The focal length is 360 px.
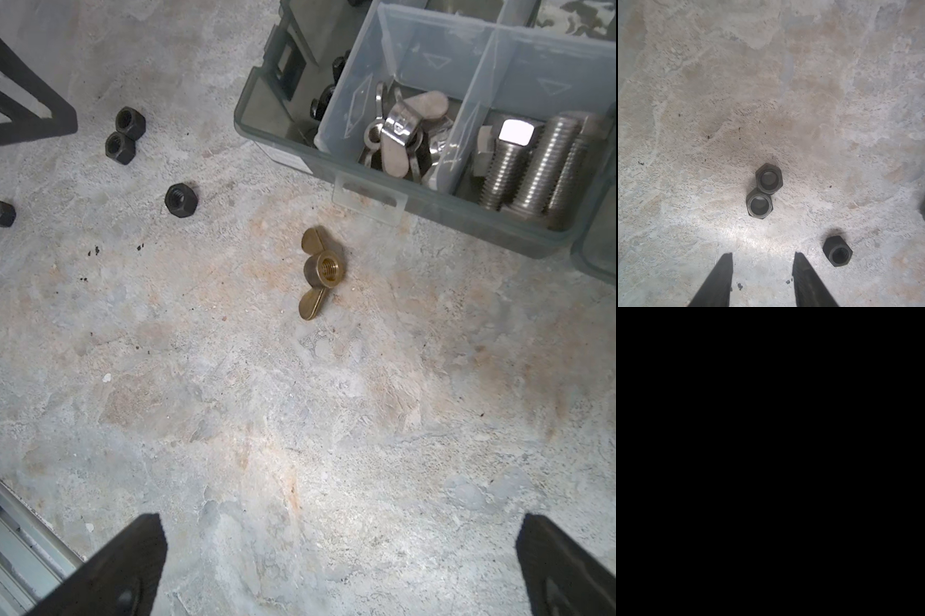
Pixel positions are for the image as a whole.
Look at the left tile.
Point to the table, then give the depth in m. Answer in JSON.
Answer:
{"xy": [344, 428], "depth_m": 0.233}

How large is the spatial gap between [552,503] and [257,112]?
0.276m

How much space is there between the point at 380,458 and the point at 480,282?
0.119 meters

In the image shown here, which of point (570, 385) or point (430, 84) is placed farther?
point (430, 84)

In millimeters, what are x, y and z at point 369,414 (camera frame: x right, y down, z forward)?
(40, 64, 228)

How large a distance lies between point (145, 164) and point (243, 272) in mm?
137

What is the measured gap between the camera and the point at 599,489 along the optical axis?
17.4cm

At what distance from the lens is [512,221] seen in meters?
0.166

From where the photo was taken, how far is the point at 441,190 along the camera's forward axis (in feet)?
0.625

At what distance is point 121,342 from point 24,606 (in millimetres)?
228

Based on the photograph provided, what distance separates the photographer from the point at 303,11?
237 mm

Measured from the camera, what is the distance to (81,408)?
32.6cm

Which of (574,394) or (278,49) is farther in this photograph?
(278,49)

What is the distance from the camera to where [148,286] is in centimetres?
31.2

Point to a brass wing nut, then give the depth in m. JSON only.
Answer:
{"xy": [320, 272], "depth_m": 0.229}

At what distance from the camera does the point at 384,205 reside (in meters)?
0.239

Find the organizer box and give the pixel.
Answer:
(287, 141)

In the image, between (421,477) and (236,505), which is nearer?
(421,477)

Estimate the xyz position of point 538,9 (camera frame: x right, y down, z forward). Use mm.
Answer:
(139, -167, 214)

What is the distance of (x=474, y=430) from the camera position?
0.663ft
